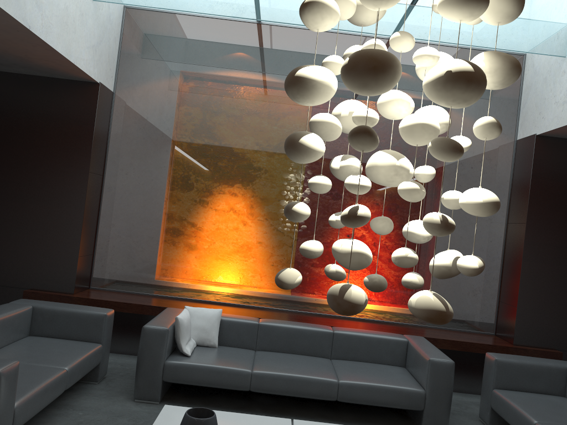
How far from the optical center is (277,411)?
436 centimetres

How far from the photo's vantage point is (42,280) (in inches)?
216

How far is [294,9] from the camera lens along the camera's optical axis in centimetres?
513

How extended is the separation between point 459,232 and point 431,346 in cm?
187

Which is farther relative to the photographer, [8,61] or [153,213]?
[153,213]

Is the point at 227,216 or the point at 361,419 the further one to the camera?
the point at 227,216

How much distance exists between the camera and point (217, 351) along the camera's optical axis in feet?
15.3

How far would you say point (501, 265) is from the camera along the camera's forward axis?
19.8ft

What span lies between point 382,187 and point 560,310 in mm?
2430

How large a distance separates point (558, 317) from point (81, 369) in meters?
5.00

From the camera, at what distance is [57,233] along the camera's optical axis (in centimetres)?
550

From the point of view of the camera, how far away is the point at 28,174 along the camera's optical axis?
551cm

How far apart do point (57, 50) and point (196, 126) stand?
187cm

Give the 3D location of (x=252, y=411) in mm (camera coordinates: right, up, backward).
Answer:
(-269, -1747, -4299)

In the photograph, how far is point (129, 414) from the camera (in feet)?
12.9

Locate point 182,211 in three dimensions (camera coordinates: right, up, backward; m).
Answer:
(-1.24, 0.01, -6.00)

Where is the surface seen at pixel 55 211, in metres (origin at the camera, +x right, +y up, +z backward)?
(-2.56, 0.01, -5.51)

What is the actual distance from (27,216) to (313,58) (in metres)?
3.81

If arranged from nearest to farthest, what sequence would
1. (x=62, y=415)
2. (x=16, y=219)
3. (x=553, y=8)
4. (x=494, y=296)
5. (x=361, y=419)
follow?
1. (x=62, y=415)
2. (x=361, y=419)
3. (x=553, y=8)
4. (x=16, y=219)
5. (x=494, y=296)

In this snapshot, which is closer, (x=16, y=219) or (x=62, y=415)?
(x=62, y=415)

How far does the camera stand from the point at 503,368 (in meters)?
4.54

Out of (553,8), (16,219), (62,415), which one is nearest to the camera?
(62,415)

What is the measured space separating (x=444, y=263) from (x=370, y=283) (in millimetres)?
239
